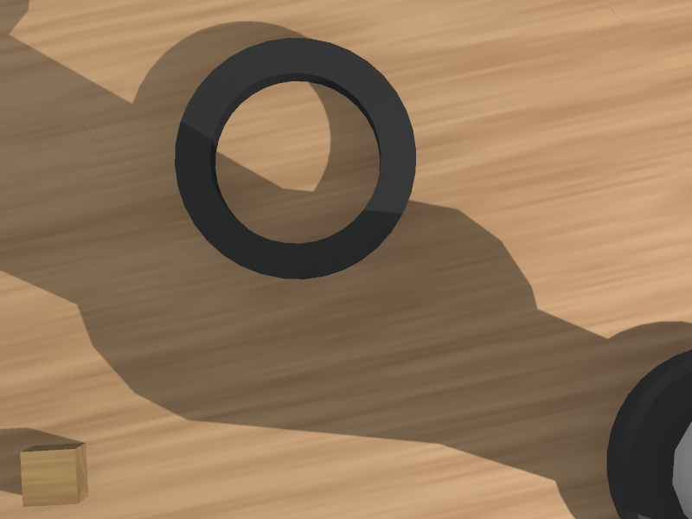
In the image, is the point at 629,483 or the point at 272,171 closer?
the point at 629,483

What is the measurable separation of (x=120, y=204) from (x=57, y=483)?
5.10 inches

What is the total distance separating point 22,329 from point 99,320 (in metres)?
0.036

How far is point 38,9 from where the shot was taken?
627 mm

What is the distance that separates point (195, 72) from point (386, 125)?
95 mm

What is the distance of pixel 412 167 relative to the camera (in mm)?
600

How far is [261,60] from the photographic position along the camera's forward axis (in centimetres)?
60.2

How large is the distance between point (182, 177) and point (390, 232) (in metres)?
0.096

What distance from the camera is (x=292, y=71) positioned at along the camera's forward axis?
0.602m

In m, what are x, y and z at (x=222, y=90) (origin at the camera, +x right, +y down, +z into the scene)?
(-0.055, -0.075, 0.602)

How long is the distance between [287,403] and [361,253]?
3.15 inches

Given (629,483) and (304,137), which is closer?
(629,483)

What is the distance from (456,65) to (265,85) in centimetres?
8.8

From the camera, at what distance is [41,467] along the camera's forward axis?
598mm

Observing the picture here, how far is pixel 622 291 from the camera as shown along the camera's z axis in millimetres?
623

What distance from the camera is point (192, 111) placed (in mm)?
601

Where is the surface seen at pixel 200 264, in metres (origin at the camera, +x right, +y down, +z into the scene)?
(-0.067, 0.002, 0.624)

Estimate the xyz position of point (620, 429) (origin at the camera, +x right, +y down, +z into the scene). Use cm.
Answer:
(12.2, 7.5, 60.0)

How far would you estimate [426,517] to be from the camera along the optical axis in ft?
2.036

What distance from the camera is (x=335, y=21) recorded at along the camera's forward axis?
62.6cm
